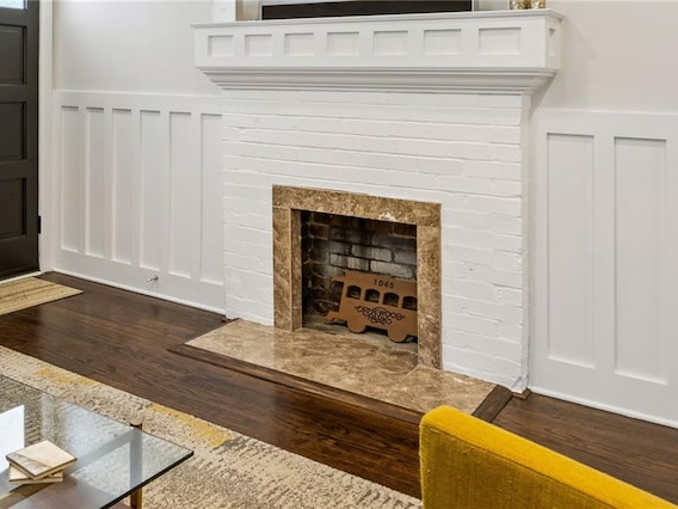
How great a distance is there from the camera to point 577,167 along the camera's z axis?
282cm

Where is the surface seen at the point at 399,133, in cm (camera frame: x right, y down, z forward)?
(26, -53, 312)

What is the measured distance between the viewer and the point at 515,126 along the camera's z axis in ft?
9.30

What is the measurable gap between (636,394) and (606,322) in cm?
30

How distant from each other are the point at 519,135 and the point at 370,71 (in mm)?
694

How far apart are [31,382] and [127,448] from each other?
142 centimetres

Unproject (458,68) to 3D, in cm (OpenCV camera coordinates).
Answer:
(48, -73, 283)

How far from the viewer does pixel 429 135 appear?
10.00ft

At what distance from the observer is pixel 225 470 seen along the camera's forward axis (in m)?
2.37

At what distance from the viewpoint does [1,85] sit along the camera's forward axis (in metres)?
4.39

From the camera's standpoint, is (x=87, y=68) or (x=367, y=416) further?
(x=87, y=68)

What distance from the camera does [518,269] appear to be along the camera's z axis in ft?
9.57

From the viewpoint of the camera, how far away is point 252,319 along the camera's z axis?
376cm

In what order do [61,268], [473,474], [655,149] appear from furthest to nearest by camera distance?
[61,268]
[655,149]
[473,474]

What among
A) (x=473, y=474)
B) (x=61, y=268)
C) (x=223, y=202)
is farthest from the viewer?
(x=61, y=268)

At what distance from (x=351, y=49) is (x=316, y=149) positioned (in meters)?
0.51

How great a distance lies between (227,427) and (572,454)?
4.10ft

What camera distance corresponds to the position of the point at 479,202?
2.97 m

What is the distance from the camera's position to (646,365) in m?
2.76

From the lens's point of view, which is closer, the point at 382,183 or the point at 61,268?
the point at 382,183

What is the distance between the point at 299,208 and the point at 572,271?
132 cm

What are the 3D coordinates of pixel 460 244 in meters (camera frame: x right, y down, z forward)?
(0.52, -0.04, 3.05)
